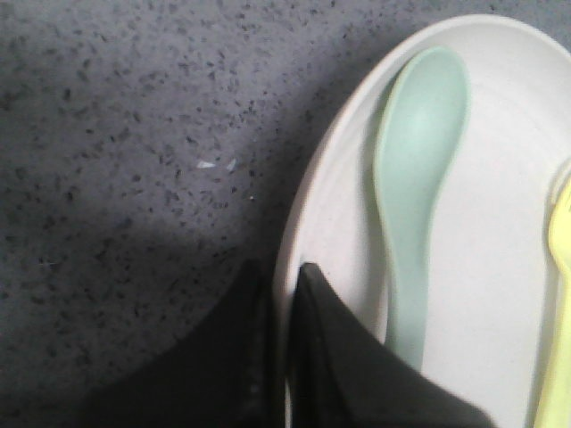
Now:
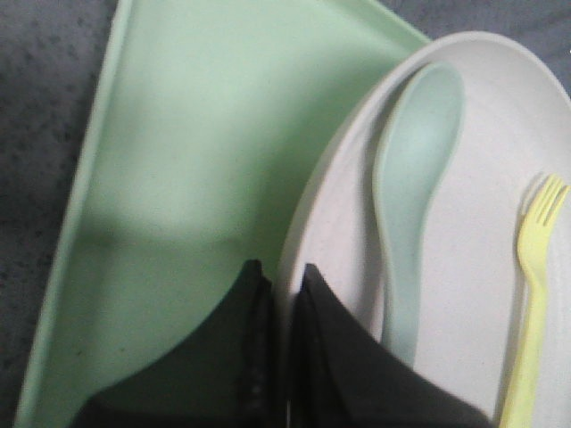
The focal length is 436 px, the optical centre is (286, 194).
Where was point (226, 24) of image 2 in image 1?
out of view
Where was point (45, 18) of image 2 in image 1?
out of view
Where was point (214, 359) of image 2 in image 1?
on the gripper
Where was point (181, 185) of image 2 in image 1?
out of view
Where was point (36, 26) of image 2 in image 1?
out of view
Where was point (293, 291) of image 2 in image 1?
moved
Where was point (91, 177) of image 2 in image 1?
out of view
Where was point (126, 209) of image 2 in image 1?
out of view
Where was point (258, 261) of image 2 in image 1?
on the gripper
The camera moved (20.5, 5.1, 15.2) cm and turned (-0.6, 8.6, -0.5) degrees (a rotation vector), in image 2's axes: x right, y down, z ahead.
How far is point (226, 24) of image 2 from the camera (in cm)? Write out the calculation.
In image 1: out of view, so can't triangulate
Estimated depth ≈ 16.3 cm
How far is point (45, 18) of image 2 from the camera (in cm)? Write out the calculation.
In image 1: out of view, so can't triangulate
Estimated depth ≈ 12.6 cm
